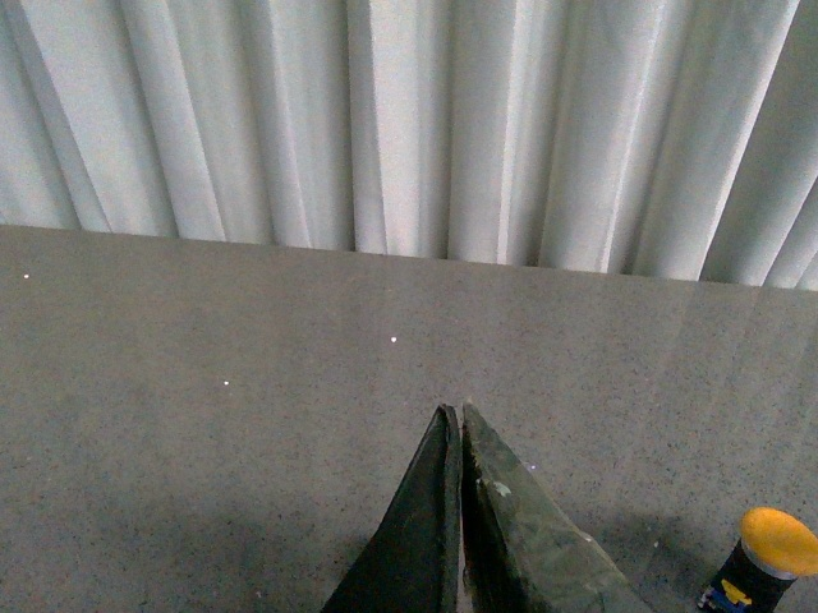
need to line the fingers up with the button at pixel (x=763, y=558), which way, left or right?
Right.
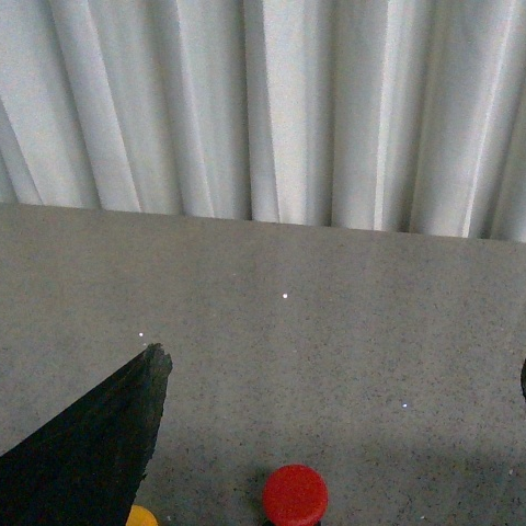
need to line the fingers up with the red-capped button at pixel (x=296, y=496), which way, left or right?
Left.
